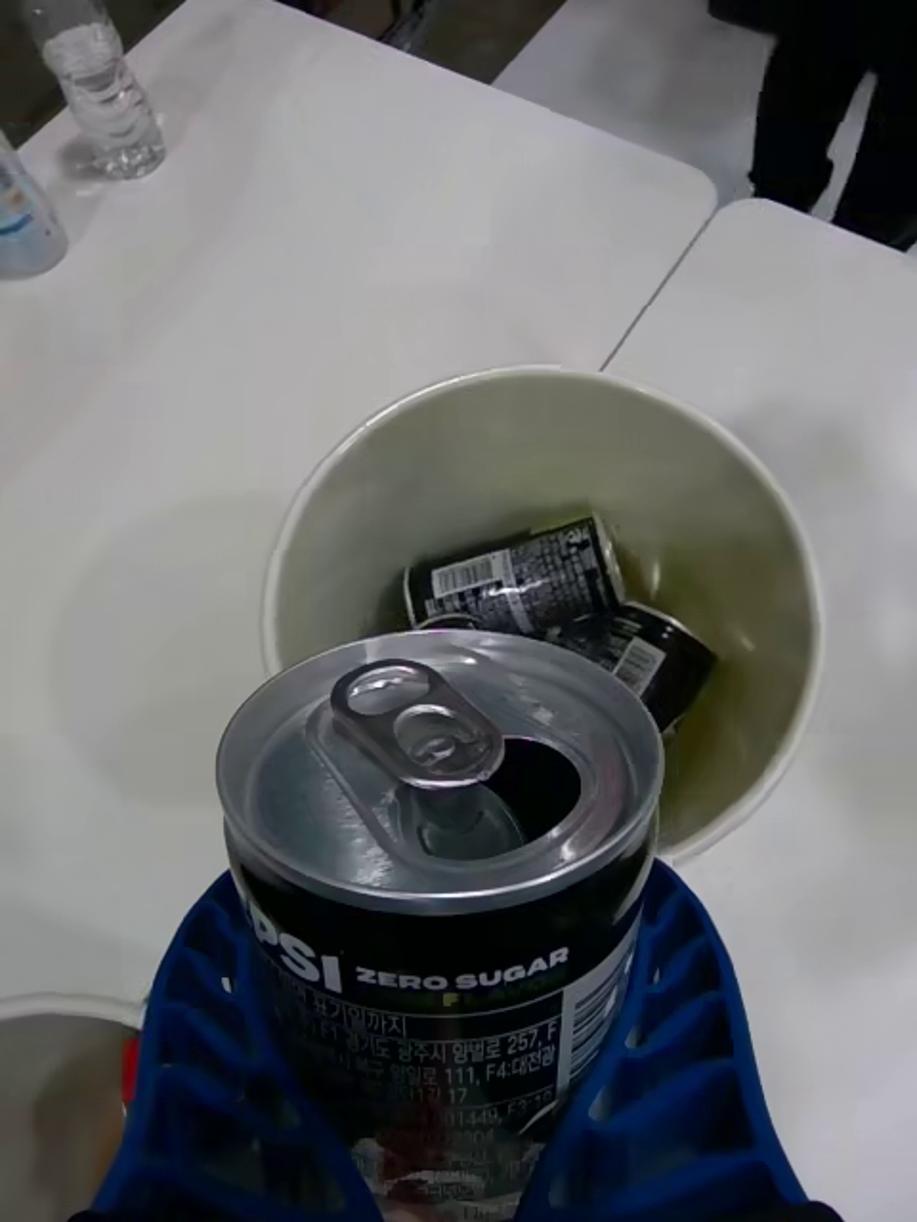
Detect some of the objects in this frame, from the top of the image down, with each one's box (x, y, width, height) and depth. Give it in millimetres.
clear plastic bottle: [25, 0, 141, 179]; 618 mm
white bucket: [262, 369, 559, 488]; 340 mm

